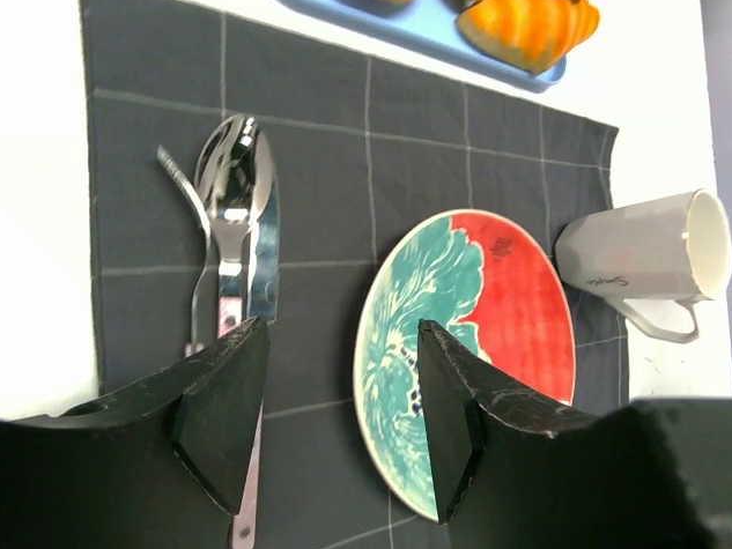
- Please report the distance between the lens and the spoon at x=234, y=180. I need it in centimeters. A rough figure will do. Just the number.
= 23
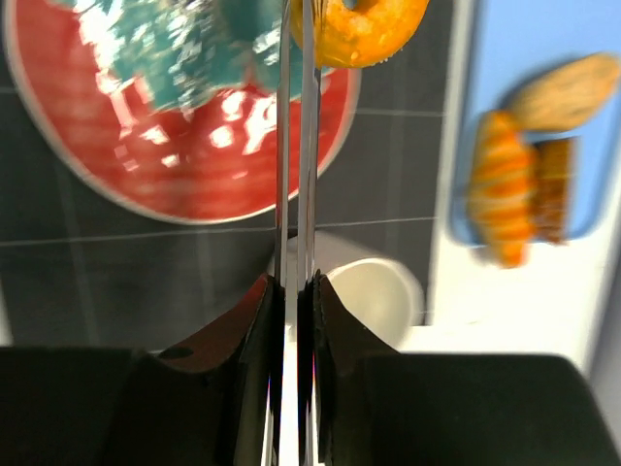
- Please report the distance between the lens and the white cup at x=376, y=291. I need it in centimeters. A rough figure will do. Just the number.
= 27
